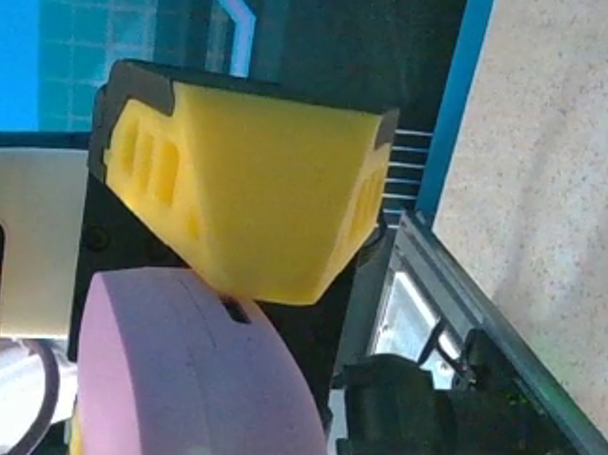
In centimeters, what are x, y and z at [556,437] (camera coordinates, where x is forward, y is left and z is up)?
(53.1, -17.4, -14.7)

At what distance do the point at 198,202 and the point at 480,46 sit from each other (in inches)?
25.75

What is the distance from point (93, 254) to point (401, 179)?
0.659 metres

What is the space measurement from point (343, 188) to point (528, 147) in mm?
526

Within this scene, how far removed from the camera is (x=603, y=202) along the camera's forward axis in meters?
0.514

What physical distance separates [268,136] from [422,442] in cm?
43.4

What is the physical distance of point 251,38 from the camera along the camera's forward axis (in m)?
0.731

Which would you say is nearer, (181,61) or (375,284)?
(181,61)

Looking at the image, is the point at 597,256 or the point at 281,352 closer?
the point at 281,352

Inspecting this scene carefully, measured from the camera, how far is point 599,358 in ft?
1.653

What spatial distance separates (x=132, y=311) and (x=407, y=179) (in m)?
0.748

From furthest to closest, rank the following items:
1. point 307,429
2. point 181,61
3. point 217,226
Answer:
point 181,61
point 217,226
point 307,429

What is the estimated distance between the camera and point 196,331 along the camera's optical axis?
9.4 cm

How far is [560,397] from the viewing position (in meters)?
0.544

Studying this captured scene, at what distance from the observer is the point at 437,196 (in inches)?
31.03

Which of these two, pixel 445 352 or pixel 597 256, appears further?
pixel 445 352

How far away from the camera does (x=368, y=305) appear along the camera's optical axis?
888mm

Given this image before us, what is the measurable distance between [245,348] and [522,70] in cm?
57.9

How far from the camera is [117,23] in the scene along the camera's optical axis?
698 mm

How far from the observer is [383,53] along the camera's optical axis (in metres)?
0.765

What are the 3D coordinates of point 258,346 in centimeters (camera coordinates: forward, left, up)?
(9.5, 0.6, -1.6)

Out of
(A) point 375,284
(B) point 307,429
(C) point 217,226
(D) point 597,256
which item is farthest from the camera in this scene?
(A) point 375,284

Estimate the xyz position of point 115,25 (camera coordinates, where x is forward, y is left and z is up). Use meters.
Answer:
(0.697, 0.181, 0.194)
